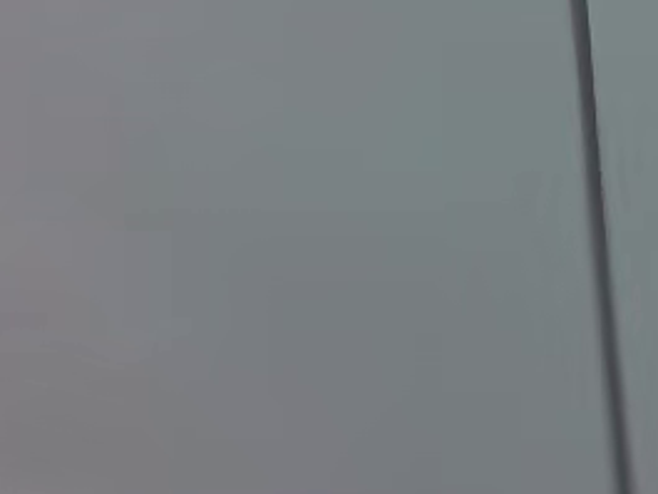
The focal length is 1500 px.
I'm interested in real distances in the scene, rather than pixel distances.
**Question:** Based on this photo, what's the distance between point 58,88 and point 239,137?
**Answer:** 6.0 centimeters

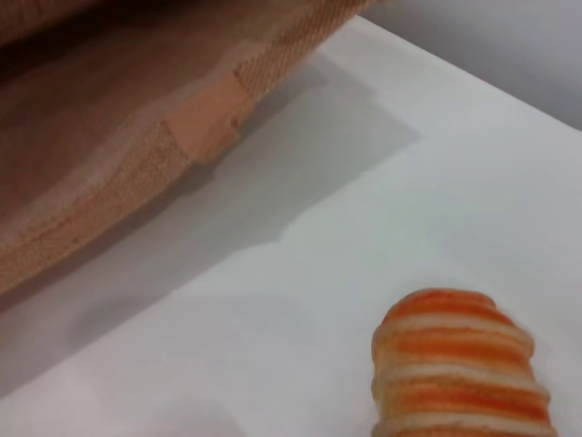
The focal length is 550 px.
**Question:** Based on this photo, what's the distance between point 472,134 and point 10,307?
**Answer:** 25.2 centimeters

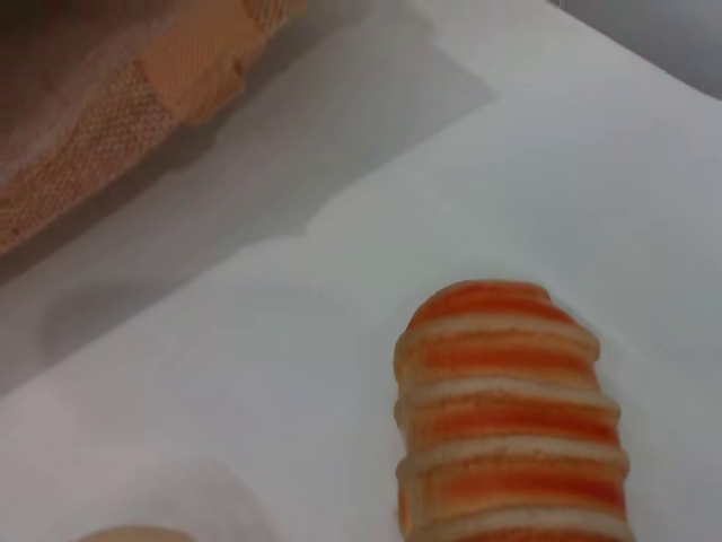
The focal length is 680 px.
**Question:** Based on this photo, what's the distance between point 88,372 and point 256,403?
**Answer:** 5.7 centimeters

